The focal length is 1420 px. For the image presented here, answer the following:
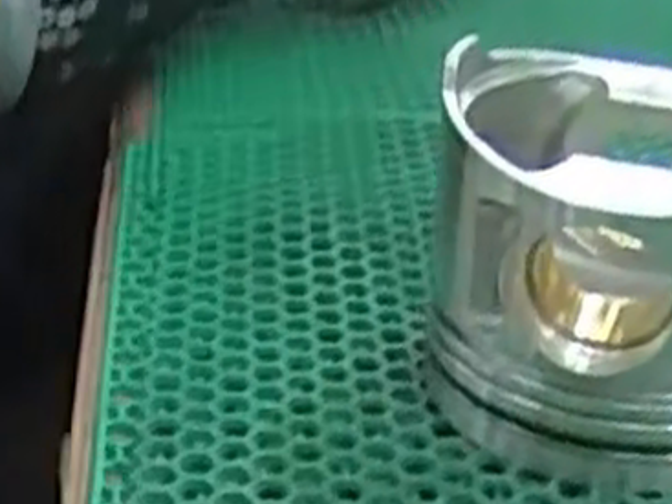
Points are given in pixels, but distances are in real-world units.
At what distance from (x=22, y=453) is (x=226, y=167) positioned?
22.4 cm

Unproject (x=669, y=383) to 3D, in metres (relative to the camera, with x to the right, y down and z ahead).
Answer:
(0.088, 0.035, 0.380)

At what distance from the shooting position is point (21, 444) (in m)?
0.71

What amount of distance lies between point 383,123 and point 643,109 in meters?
0.19

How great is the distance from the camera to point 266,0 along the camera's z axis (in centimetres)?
73.5

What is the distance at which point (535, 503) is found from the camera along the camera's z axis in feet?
1.28

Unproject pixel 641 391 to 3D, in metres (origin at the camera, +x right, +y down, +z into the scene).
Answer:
(0.081, 0.037, 0.385)

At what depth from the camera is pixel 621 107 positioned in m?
0.44

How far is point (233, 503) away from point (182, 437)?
0.121 feet

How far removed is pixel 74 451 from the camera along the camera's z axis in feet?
1.35

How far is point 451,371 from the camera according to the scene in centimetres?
42.9

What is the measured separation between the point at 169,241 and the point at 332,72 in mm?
168

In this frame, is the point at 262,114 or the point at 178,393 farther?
the point at 262,114

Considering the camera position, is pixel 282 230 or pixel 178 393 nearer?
pixel 178 393

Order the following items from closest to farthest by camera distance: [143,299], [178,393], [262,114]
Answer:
[178,393], [143,299], [262,114]

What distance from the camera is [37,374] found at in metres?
0.72

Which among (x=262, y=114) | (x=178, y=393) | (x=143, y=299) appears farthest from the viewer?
(x=262, y=114)

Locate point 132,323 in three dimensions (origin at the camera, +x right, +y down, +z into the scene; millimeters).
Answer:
(-68, 24, 475)

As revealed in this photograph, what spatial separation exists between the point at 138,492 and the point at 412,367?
9.8 centimetres

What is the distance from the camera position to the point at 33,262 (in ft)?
2.37

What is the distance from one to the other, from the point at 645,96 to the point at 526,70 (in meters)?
0.04

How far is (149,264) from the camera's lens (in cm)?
51.0
